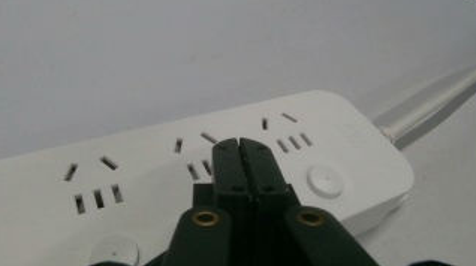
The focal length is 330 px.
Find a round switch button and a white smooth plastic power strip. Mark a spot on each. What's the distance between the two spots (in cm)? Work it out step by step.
Round switch button: at (325, 180), depth ≈ 13.1 cm
White smooth plastic power strip: at (135, 193), depth ≈ 11.7 cm
Gap in the image plane ≈ 7.4 cm
Depth gap = 13.1 - 11.7 = 1.4 cm
Total distance = sqrt(gap in the image plane^2 + depth gap^2) = sqrt(7.4^2 + 1.4^2) = 7.5 cm
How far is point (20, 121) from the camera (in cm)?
17.3
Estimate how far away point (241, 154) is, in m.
0.098
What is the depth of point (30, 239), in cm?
10.1
